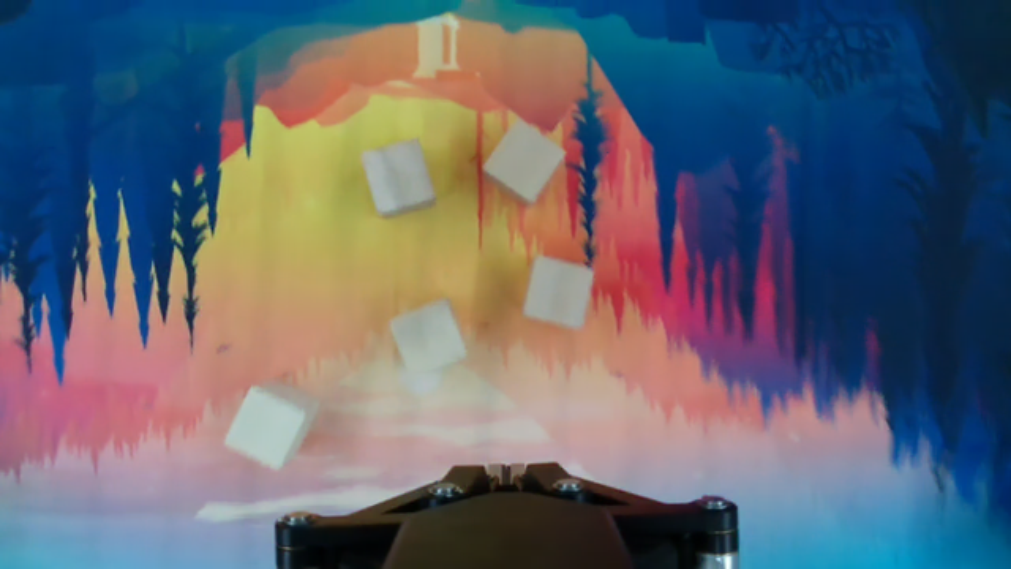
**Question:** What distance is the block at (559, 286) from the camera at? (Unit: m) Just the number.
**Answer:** 0.356

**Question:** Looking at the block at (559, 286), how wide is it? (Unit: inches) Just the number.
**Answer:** 1.2

